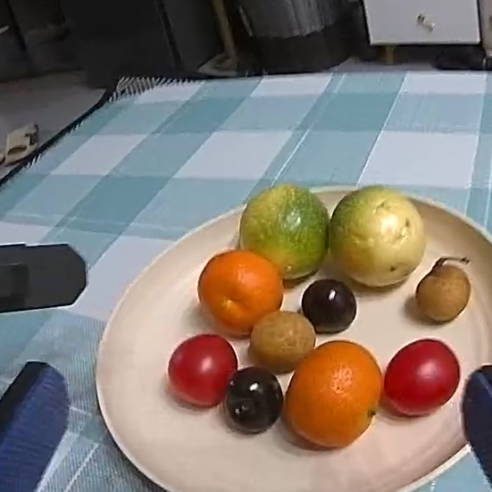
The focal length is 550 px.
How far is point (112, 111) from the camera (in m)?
0.53
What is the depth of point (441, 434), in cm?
18.4
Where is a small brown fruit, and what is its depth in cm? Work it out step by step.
Location: (445, 291)
Edges: (442, 258), (442, 322)
Size in the image = 322 - 258 = 64 px
Actual size: about 2.7 cm
Depth = focal length * actual size / size in the image = 550 * 2.7 / 64 = 23.2 cm
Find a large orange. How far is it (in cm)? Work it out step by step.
Location: (330, 400)
Edges: (309, 442), (358, 344)
Size in the image = sqrt((358 - 309)^2 + (442 - 344)^2) = 110 px
Actual size: about 3.9 cm
Depth = focal length * actual size / size in the image = 550 * 3.9 / 110 = 19.5 cm
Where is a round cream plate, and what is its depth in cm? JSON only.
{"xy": [271, 477], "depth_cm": 18.8}
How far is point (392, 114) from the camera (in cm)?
39.5
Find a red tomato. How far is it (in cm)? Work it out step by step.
Location: (420, 379)
Edges: (386, 400), (454, 355)
Size in the image = sqrt((454 - 386)^2 + (400 - 355)^2) = 82 px
Actual size: about 3.0 cm
Depth = focal length * actual size / size in the image = 550 * 3.0 / 82 = 20.1 cm
